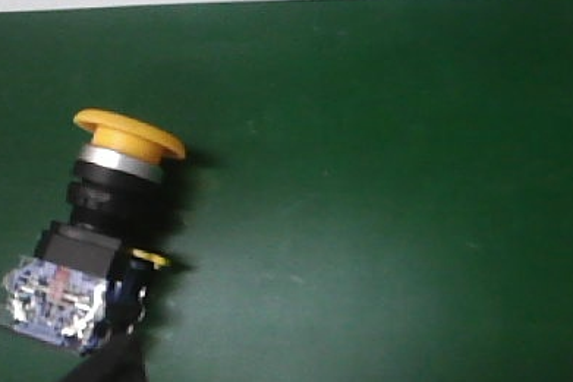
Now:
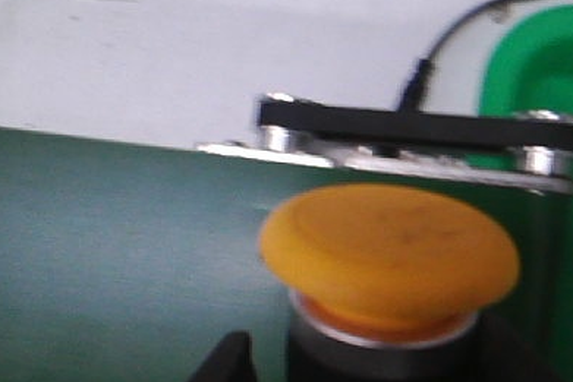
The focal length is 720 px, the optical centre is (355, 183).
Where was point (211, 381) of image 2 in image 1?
on the gripper
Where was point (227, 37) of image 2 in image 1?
out of view
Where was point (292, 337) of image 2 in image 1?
on the gripper
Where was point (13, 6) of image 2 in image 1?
out of view
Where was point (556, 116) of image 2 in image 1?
out of view
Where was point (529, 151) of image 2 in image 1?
out of view
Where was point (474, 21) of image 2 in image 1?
out of view
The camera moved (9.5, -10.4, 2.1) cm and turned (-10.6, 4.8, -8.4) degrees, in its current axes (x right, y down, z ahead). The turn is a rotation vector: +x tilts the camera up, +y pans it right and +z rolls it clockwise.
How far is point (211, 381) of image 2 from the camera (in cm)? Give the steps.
In image 1: it moves with the camera, so can't triangulate
Estimated depth ≈ 9.3 cm
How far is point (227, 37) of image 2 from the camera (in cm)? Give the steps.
In image 1: out of view, so can't triangulate
Estimated depth ≈ 31.4 cm
